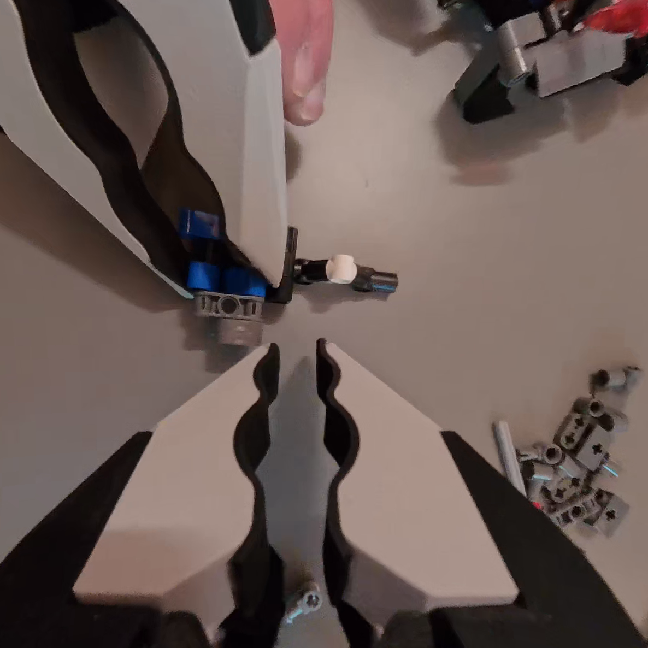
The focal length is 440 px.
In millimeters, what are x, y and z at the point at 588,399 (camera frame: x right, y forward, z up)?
(104, 179, -32)

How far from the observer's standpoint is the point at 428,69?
7.23 inches

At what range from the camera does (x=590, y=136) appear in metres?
0.20

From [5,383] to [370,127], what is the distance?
0.16m

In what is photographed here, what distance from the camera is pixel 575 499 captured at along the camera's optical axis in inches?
6.88

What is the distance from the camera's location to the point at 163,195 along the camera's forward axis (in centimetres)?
16.0

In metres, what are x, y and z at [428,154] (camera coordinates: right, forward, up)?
(0.039, 0.181, 0.061)

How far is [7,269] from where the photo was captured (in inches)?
5.76

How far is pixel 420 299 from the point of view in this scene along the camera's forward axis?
17.6 cm

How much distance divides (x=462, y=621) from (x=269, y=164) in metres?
0.10

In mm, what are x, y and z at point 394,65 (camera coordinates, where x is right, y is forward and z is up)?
(25, 181, 92)

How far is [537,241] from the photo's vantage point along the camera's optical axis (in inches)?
7.38

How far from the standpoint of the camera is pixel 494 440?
17.6 cm

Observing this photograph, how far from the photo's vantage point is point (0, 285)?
0.14 meters
